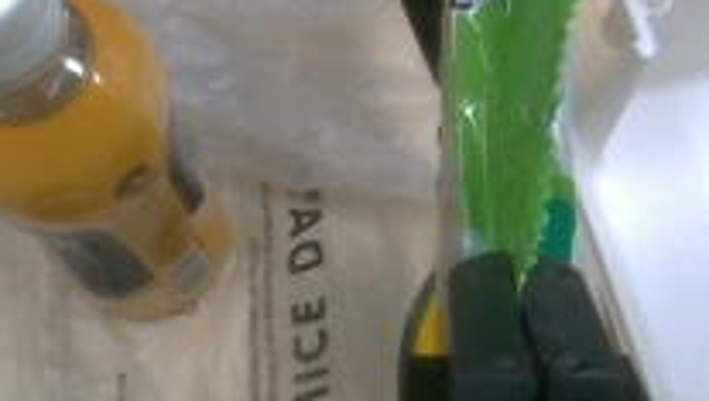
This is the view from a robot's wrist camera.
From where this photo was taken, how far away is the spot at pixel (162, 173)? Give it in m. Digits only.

0.210

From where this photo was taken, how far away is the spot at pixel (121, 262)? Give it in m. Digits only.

0.243

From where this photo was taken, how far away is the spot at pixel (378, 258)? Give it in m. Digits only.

0.307

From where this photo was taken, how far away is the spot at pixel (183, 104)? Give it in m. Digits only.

0.324

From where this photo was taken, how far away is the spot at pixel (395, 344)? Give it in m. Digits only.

0.293

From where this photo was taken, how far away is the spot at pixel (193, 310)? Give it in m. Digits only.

0.296

